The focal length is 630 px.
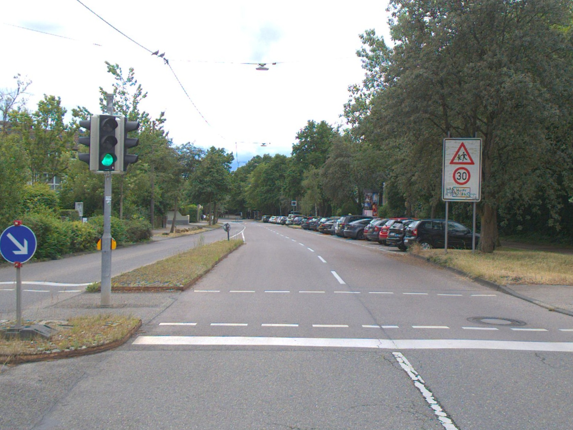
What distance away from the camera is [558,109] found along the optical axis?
61.9 feet

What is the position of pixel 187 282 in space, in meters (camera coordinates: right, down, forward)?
(-2.03, 1.33, 13.13)

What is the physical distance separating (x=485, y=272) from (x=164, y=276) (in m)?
7.52

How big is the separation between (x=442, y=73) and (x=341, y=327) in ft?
43.6

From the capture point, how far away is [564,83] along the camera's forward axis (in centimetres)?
1861

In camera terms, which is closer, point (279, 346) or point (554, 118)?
point (279, 346)

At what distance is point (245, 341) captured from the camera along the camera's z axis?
749cm

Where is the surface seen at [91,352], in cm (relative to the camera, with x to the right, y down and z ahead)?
(-210, 141, 691)

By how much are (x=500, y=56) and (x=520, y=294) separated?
27.2 ft

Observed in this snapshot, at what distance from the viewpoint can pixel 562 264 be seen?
1727cm

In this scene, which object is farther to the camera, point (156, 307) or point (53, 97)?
point (53, 97)

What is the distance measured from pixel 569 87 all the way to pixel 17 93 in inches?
1631

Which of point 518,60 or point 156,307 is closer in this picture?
point 156,307

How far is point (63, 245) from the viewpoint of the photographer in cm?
2189

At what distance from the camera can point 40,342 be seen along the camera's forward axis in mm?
6929

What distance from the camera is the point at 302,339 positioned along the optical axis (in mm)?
7782

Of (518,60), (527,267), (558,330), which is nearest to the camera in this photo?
(558,330)

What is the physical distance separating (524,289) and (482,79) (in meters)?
7.87

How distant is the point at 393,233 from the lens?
29248 mm

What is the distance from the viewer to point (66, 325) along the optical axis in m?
7.67

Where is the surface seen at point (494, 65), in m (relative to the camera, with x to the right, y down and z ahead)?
(6.28, -4.28, 18.93)

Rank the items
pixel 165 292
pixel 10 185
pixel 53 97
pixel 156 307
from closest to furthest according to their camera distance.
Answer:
pixel 156 307 → pixel 165 292 → pixel 10 185 → pixel 53 97

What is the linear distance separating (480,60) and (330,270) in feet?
27.1
